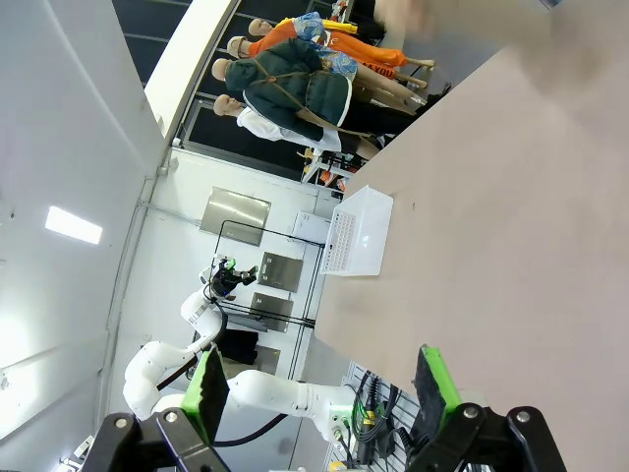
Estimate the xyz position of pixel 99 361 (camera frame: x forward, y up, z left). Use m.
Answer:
(3.150, -1.221, 2.318)

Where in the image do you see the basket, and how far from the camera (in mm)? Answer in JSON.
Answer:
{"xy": [339, 243], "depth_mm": 1017}

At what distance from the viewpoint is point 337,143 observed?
8.242 feet

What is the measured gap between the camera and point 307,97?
2.073 m

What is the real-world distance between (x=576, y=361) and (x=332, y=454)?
1.008m

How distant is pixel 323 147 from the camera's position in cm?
258.5

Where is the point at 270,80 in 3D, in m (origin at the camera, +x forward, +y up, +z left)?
(1.999, 1.010, 0.290)

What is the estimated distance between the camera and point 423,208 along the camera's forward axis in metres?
0.676

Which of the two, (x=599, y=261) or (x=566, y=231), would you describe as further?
(x=566, y=231)

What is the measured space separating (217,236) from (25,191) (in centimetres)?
262.5

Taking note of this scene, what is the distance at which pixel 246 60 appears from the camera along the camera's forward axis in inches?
77.39

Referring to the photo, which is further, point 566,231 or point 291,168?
point 291,168

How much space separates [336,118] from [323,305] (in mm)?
1344

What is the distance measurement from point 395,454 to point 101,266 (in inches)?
125.45

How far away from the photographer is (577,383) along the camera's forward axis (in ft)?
0.860

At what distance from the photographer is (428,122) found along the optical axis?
0.732 meters

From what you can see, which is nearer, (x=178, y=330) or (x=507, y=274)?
(x=507, y=274)

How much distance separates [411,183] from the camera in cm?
75.3
